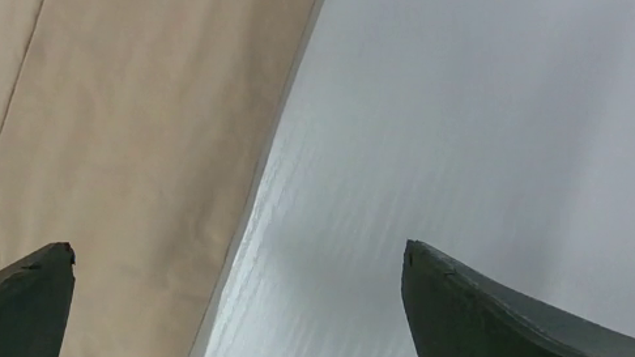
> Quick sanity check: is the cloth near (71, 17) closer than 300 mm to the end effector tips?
Yes
